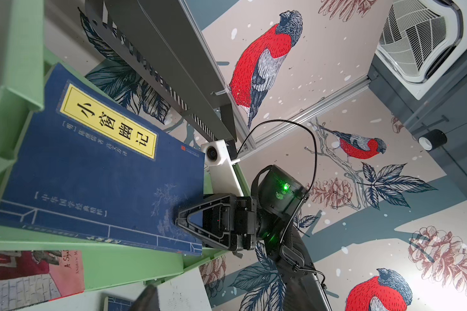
In this image, is the navy book seen at (101, 178) less than 3.5 inches from the tips of the fingers?
No
